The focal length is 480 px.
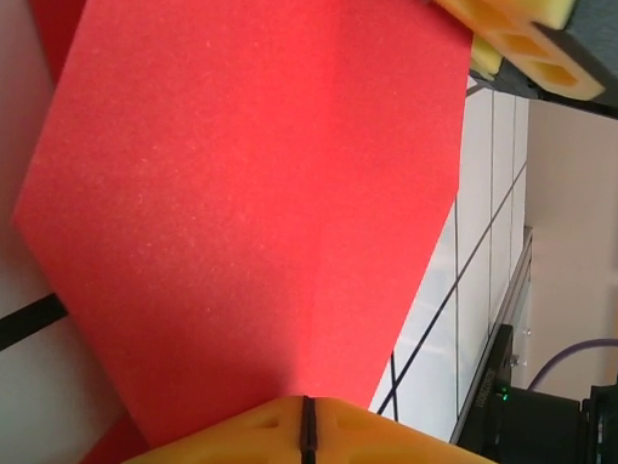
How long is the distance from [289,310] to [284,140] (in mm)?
30

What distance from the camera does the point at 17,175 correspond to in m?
0.061

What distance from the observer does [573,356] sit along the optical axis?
2.107 feet

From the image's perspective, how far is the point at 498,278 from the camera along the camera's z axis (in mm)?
405

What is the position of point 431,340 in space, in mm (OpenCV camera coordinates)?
(61, 54, 238)

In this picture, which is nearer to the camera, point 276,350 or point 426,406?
point 276,350

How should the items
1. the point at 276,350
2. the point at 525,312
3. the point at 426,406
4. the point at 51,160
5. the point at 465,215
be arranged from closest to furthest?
the point at 51,160
the point at 276,350
the point at 426,406
the point at 465,215
the point at 525,312

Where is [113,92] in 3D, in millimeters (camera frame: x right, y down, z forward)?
(-26, -18, 63)

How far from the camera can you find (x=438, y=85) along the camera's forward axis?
0.322 ft

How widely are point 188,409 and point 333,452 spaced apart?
24 mm

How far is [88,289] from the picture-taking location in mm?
67

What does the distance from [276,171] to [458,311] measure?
23.2cm

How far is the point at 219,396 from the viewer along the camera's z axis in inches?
3.13

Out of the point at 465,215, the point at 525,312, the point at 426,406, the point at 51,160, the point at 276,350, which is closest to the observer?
the point at 51,160

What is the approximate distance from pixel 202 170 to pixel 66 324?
0.098 ft

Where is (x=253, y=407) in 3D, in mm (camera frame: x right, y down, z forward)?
(-10, 31, 84)

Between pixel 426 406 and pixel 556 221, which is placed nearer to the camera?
pixel 426 406

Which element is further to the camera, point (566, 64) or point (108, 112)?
point (566, 64)

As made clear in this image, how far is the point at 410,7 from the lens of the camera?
0.091 meters

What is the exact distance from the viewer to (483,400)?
34.8cm

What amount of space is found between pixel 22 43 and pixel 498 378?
0.399 meters

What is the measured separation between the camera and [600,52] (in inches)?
3.12

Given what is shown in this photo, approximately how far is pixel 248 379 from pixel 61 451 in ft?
0.099
